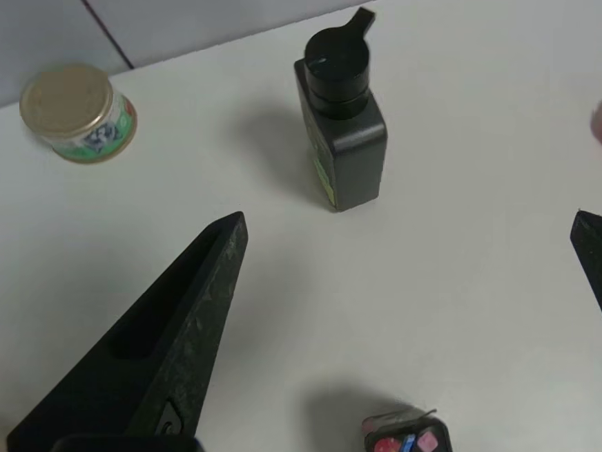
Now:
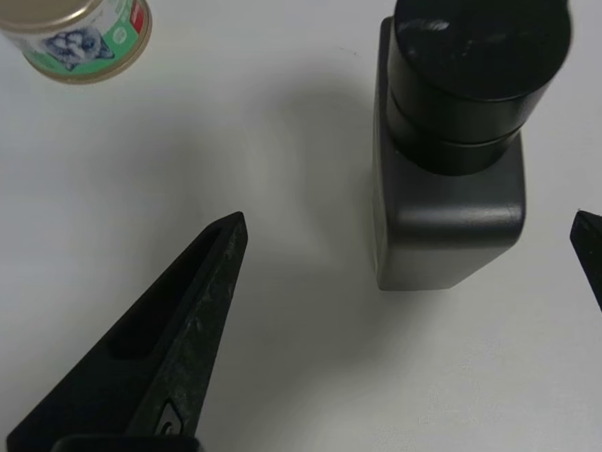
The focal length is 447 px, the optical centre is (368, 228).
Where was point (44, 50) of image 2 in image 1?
[83, 143]
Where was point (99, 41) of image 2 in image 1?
[114, 128]
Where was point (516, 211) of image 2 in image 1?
[382, 126]
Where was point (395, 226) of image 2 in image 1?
[334, 150]
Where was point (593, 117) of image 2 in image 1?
[427, 76]
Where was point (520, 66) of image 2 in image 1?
[356, 63]
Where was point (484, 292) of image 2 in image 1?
[400, 195]
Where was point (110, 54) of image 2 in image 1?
[120, 135]
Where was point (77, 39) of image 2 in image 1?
[102, 130]
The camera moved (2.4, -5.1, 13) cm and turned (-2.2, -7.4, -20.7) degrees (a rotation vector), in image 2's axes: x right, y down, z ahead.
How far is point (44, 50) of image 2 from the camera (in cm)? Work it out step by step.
Match in image 1: (83, 143)
Lens distortion: small
With the camera's turn undone = (83, 143) rotated by (2.2, 7.4, 20.7) degrees = (202, 51)
Parallax in x = 202 − 44 = 158 px
Pixels from centre = 202 − 368 = -166 px
Depth = (focal length × move right − pixels from centre × move ahead) ÷ parallax = (447 × 2.4 − (-166) × 13) ÷ 158 = (1072.8 − (-2158)) ÷ 158 = 3230.8 ÷ 158 = 20.4 cm
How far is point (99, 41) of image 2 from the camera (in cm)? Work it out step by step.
Match in image 1: (114, 128)
Lens distortion: small
With the camera's turn undone = (114, 128) rotated by (2.2, 7.4, 20.7) degrees = (233, 46)
Parallax in x = 233 − 99 = 134 px
Pixels from centre = 233 − 368 = -135 px
Depth = (focal length × move right − pixels from centre × move ahead) ÷ parallax = (447 × 2.4 − (-135) × 13) ÷ 134 = (1072.8 − (-1755)) ÷ 134 = 2827.8 ÷ 134 = 21.1 cm
